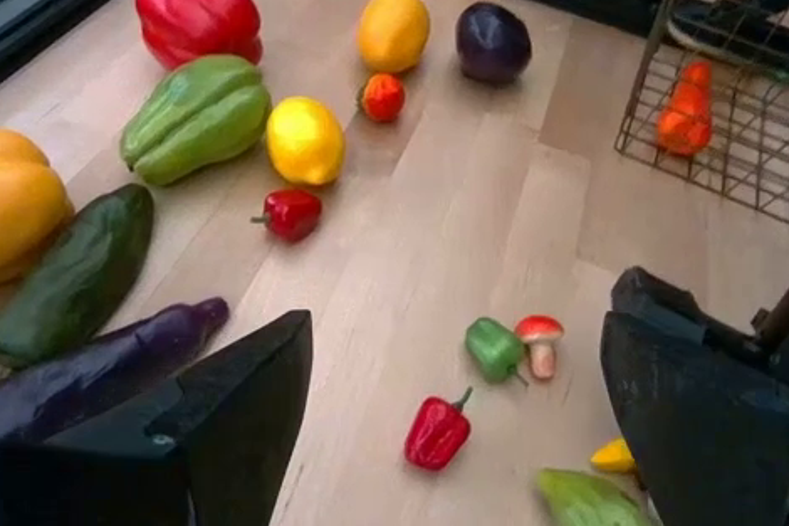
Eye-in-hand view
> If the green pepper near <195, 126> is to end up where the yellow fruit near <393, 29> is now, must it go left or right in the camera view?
right
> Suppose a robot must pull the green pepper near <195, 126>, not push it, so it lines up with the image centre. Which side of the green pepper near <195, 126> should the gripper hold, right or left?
right
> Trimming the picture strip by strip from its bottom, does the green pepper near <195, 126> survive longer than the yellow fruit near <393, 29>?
no
